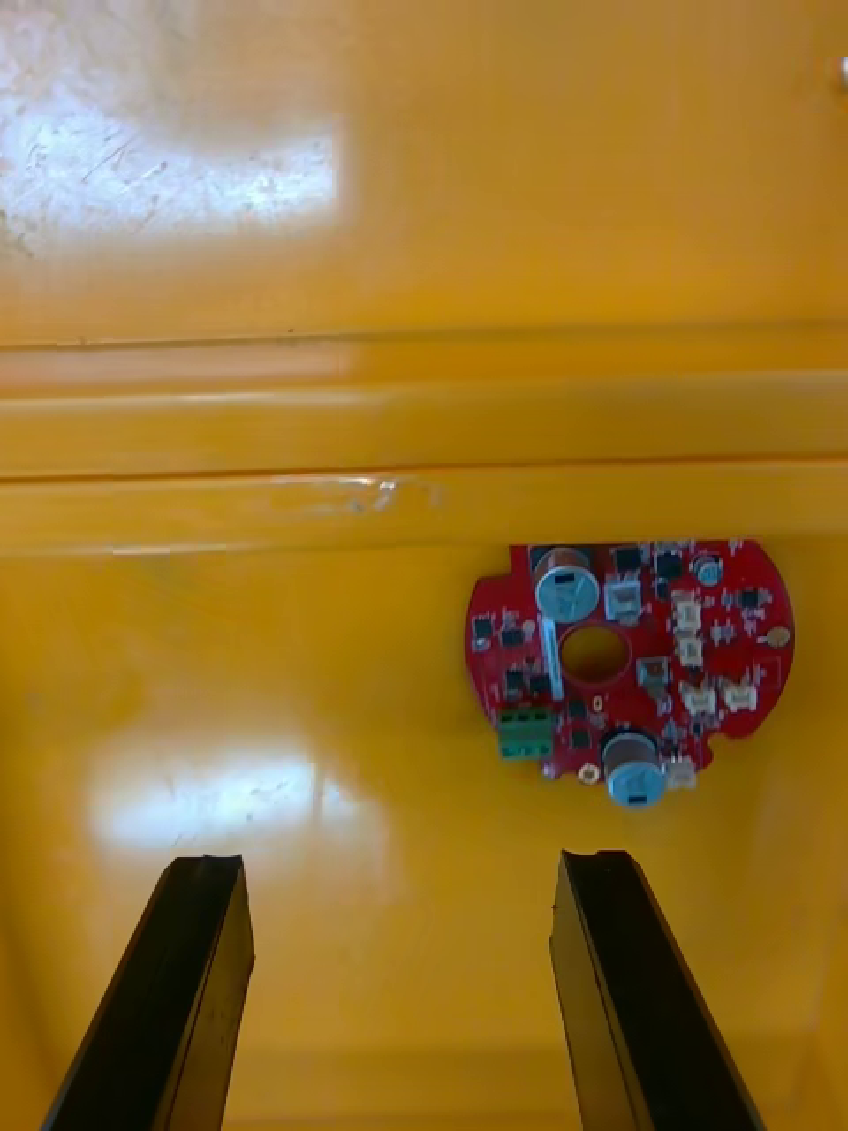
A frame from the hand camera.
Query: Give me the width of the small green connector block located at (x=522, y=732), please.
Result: 1.6 cm
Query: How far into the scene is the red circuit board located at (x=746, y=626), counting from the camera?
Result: 19.1 cm
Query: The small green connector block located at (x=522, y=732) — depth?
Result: 20.4 cm
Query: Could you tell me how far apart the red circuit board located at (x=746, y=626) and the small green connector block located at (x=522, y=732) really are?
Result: 6.9 cm
